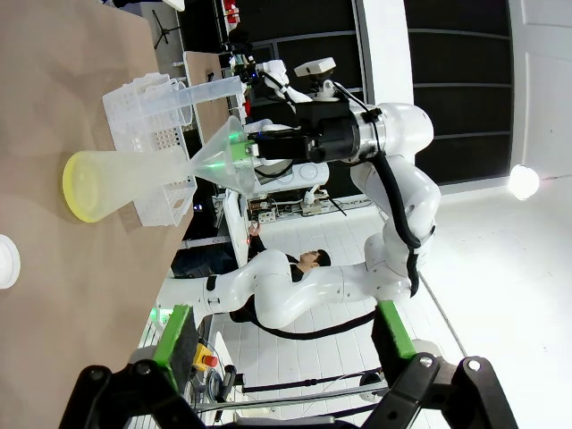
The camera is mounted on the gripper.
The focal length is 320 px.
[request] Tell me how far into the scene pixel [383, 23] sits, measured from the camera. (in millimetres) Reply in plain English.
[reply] Seen from the camera, pixel [383, 23] lies at a depth of 3802 mm.
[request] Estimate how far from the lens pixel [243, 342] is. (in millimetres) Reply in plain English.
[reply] From the lens, pixel [243, 342] is about 3126 mm away.
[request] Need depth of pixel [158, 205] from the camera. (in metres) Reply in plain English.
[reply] Pixel [158, 205] sits 0.574 m from the camera.
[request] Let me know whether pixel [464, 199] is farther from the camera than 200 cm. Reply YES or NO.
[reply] YES
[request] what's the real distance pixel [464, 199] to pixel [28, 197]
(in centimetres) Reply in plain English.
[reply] The real-world distance between pixel [464, 199] and pixel [28, 197] is approximately 571.0 cm.
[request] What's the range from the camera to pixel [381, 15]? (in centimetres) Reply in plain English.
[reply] From where the picture was taken, pixel [381, 15] is about 374.6 cm away.
